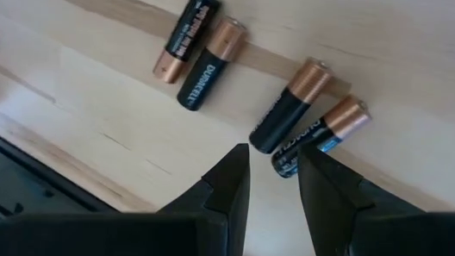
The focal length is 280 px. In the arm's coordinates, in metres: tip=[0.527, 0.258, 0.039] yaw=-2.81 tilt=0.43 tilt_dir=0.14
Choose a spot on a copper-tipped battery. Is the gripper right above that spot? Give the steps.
Copper-tipped battery: pixel (302, 92)
Where the gripper would land: (286, 140)
Offset right in the picture ≈ 0.006 m
Offset up in the picture ≈ 0.022 m
Picture right, in the arm's axes = (cos(yaw), sin(yaw)) = (cos(-2.81), sin(-2.81)) = (-0.946, -0.326)
Picture up, in the arm's axes = (-sin(yaw), cos(yaw)) = (0.326, -0.946)
Move = offset right * picture right + offset up * picture up = 0.006 * (-0.946, -0.326) + 0.022 * (0.326, -0.946) = (0.001, -0.023) m
Goal = tip + move = (0.527, 0.258) + (0.001, -0.023) = (0.528, 0.235) m
Length of the move = sqrt(0.001^2 + (-0.023)^2) = 0.023 m
Lined up (within 0.02 m)? 0.023 >= 0.02, so no
